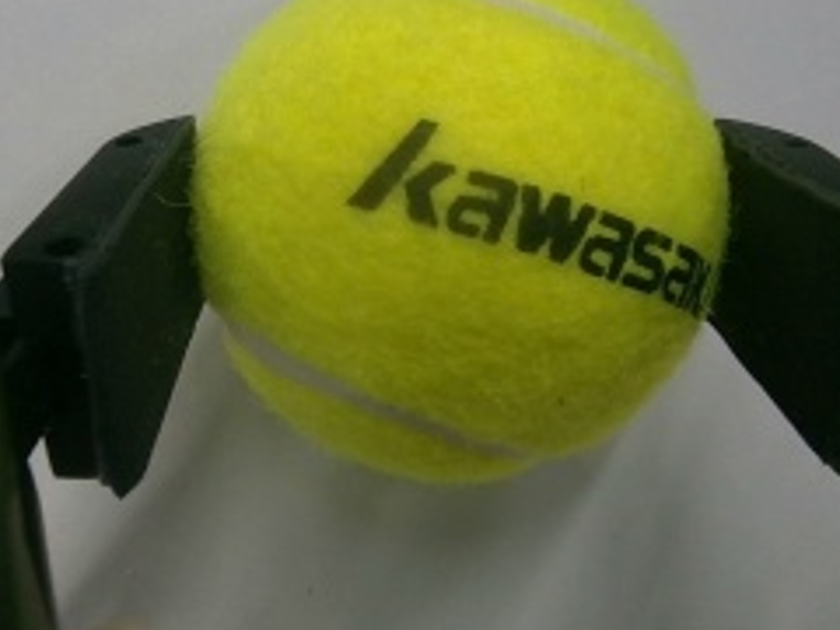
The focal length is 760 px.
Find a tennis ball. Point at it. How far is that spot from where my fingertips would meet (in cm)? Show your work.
Where the fingertips would meet: pixel (435, 205), depth ≈ 10.8 cm
Tennis ball: pixel (460, 180), depth ≈ 6.2 cm
Ahead = object depth − fingertip depth = 6.2 − 10.8 = -4.6 cm
Right of the fingertips ≈ 0.0 cm
Down from the fingertips ≈ 0.0 cm
Distance = √(ahead² + right² + down²) = √((-4.6)² + 0.0² + 0.0²) = 4.6 cm
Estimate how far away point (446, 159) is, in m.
0.062
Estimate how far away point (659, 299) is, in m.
0.069
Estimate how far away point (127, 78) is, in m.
0.138
